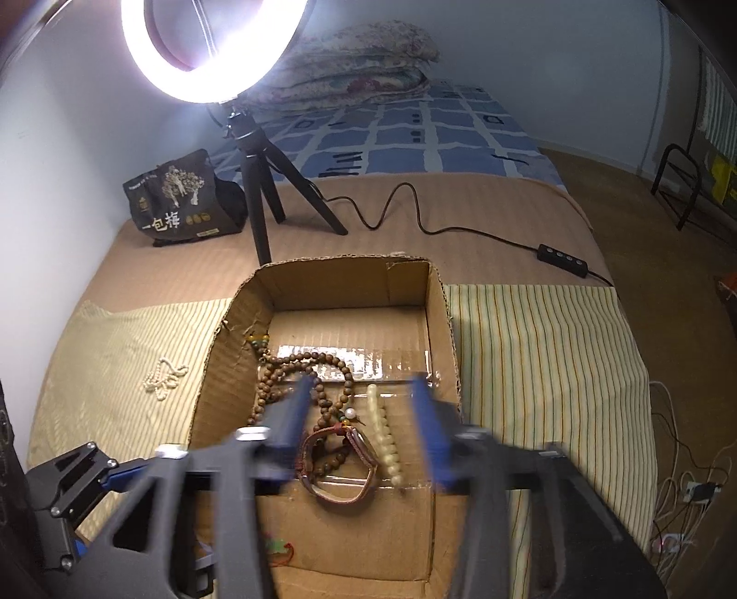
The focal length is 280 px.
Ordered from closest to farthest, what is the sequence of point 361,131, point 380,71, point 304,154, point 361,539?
point 361,539 → point 304,154 → point 361,131 → point 380,71

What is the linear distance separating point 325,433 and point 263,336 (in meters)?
0.11

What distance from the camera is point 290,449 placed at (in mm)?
71

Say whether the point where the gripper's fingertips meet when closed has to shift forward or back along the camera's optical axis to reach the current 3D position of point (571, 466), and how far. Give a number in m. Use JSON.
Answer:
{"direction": "back", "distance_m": 0.075}

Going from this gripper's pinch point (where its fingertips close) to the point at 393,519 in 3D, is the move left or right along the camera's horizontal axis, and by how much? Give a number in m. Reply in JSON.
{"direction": "right", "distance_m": 0.020}

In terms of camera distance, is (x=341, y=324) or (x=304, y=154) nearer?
(x=341, y=324)

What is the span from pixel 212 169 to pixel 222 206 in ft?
0.19

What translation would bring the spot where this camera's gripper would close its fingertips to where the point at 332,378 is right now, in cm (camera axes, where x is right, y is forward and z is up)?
(-2.6, 10.0, -2.4)

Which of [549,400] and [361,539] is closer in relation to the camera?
[361,539]

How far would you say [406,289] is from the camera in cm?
24.7

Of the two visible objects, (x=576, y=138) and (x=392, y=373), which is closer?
(x=392, y=373)

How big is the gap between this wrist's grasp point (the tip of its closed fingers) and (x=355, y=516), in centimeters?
11.8

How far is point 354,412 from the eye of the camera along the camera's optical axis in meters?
0.21

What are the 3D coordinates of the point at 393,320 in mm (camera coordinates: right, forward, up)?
(28, 258, -13)

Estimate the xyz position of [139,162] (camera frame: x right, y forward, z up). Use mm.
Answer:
(-615, 523, 396)

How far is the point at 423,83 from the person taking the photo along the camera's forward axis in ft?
2.36

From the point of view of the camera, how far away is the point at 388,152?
523mm

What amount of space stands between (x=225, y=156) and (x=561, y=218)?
0.88 meters

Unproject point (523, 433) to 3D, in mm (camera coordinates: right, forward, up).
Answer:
(125, 179, -100)

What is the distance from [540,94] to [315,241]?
1459mm

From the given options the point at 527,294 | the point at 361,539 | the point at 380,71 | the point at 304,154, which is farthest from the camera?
the point at 380,71

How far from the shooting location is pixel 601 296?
0.23m

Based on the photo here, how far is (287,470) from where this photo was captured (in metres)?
0.06

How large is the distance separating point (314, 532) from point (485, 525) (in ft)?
0.58

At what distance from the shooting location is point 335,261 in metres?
0.23

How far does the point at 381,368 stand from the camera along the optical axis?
23.1 cm

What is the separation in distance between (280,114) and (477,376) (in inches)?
42.34
